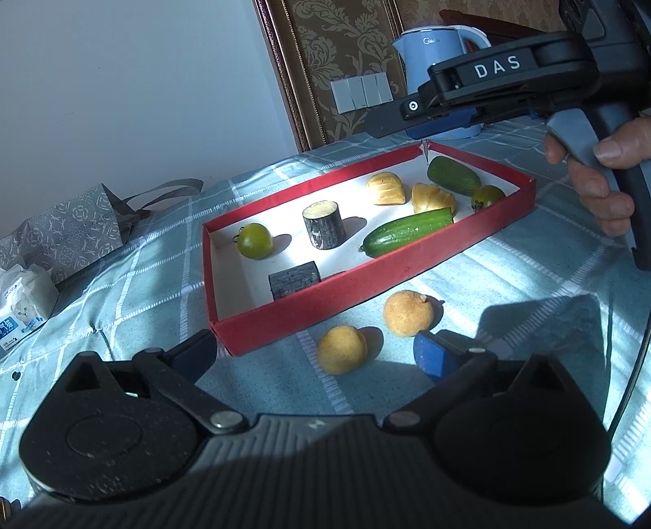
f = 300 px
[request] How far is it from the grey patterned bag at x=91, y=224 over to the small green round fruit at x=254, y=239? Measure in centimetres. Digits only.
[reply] 35.7
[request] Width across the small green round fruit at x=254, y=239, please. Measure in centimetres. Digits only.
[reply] 3.4
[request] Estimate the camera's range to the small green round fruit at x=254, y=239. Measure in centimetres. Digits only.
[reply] 27.7
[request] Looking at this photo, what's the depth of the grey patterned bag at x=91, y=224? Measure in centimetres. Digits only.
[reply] 41.4
